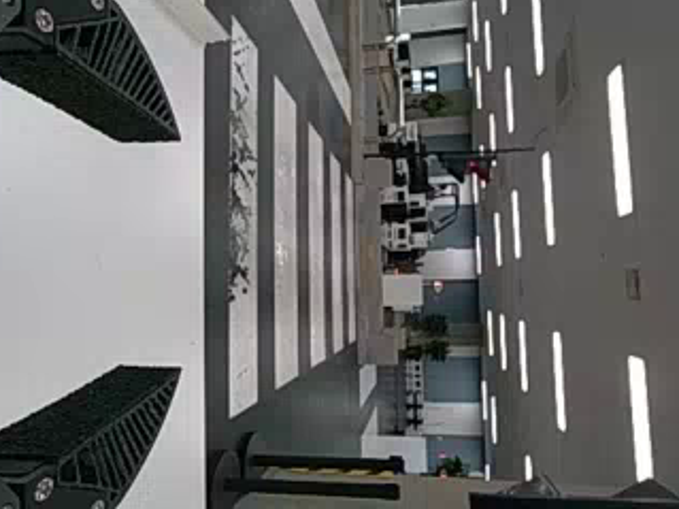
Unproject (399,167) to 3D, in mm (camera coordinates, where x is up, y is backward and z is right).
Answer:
(1757, -9287, 1197)

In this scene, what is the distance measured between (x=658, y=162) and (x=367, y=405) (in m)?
5.341

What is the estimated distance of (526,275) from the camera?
25.757ft

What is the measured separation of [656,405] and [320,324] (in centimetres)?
278.9

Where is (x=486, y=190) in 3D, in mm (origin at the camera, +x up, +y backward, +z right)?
(1673, -12058, 3840)

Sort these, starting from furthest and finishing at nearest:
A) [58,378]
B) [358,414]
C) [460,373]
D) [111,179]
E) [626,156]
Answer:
[460,373], [358,414], [626,156], [111,179], [58,378]

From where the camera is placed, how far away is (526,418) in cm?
797.4

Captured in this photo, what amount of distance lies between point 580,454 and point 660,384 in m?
2.326

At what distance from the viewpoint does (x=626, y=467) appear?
3937 mm

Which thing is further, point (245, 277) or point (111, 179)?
point (245, 277)

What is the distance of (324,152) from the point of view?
4.879 m

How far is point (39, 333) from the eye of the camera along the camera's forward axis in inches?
15.22

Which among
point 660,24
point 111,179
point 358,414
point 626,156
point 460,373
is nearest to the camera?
point 111,179

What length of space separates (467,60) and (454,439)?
464.31 inches

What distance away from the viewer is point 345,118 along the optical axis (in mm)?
6225

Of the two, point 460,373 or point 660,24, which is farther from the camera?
point 460,373

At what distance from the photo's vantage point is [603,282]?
4373 mm

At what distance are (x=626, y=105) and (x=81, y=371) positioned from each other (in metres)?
4.452

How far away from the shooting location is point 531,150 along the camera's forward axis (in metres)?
6.954

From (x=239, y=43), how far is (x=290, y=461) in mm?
2442

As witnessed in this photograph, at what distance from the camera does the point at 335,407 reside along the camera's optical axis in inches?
197.63

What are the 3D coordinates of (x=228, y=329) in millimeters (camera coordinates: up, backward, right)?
(-399, -2481, -592)

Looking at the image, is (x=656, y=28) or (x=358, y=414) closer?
(x=656, y=28)
